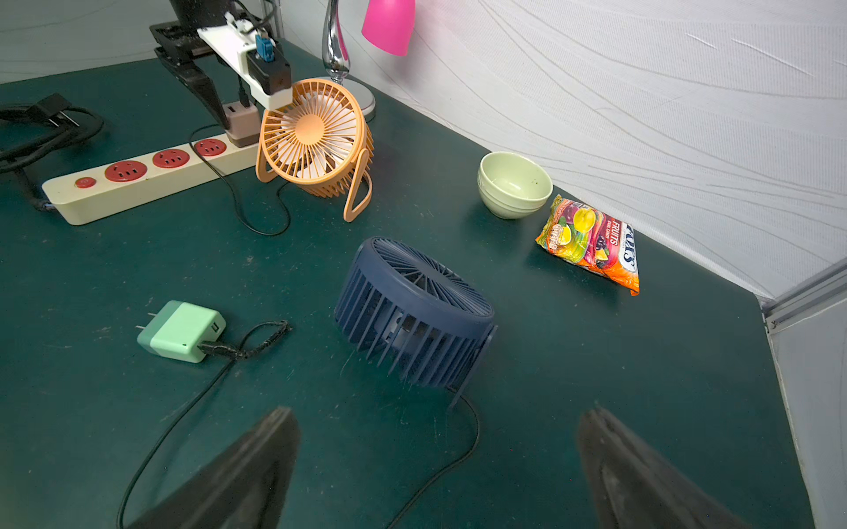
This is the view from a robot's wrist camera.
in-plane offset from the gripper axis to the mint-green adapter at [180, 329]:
0.225 m left, 0.079 m down
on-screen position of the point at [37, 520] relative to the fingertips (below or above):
below
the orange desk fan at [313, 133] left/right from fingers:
0.154 m left
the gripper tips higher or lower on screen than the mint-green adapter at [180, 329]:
lower
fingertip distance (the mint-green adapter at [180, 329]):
0.278 m
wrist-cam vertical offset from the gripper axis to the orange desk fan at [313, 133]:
0.054 m up
